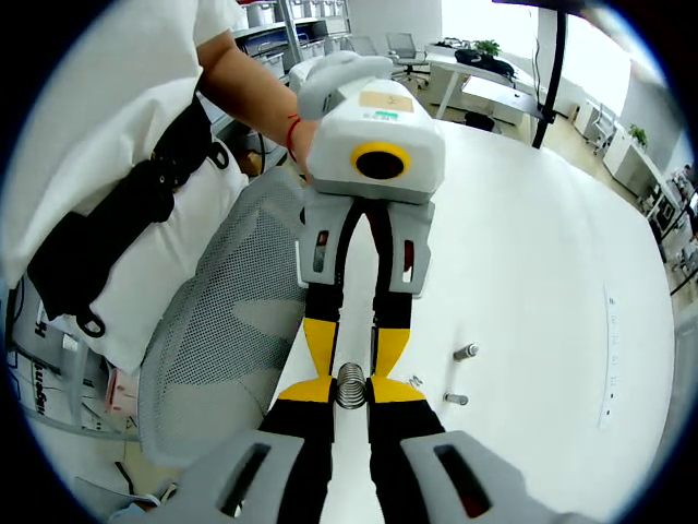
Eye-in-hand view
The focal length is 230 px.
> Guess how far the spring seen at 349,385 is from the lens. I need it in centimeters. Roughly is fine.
Roughly 11 cm.
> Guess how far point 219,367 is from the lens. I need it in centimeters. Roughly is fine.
Roughly 25 cm.
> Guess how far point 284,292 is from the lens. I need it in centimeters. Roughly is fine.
Roughly 33 cm.
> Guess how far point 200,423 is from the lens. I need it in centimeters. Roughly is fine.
Roughly 20 cm.
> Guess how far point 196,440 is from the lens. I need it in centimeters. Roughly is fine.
Roughly 18 cm.
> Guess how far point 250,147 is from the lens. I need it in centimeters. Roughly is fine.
Roughly 147 cm.
